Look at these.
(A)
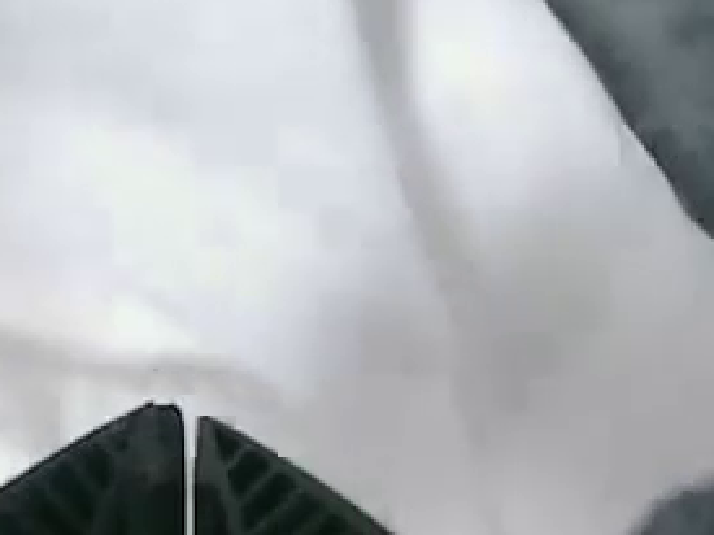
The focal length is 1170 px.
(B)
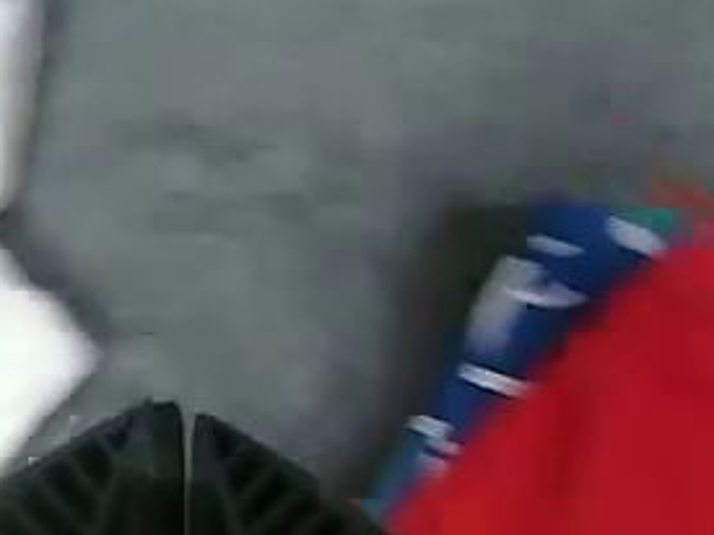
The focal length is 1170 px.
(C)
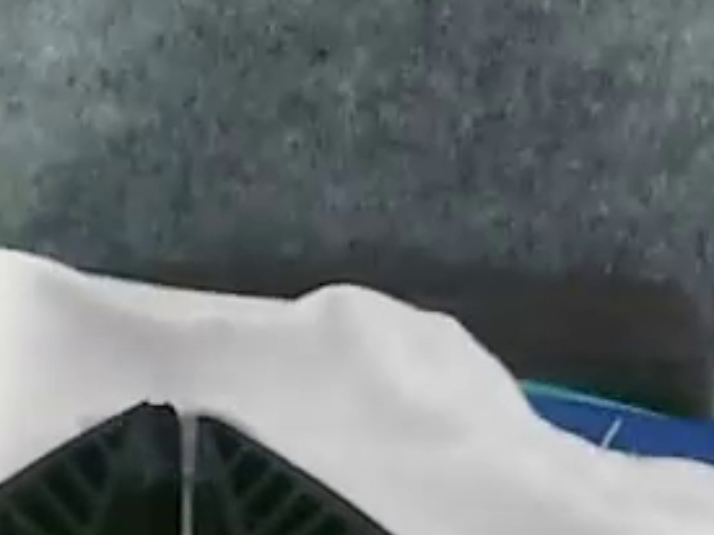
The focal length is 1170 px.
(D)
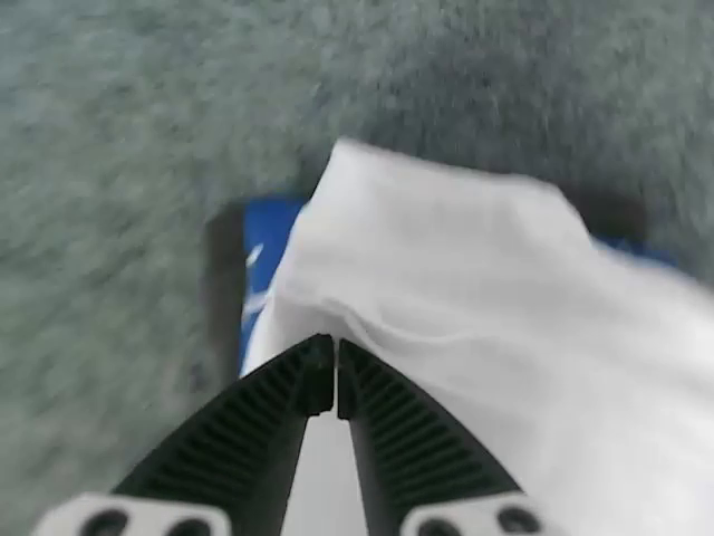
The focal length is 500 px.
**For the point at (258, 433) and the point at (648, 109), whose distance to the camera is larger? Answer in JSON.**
{"estimate": "point at (648, 109)"}

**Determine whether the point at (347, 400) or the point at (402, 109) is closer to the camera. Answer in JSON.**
{"estimate": "point at (347, 400)"}

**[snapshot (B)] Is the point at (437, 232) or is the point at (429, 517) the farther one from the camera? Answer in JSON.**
{"estimate": "point at (437, 232)"}

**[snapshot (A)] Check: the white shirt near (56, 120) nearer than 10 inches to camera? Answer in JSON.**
{"estimate": true}

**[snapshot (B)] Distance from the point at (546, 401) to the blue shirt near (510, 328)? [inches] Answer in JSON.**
{"estimate_in": 0.9}

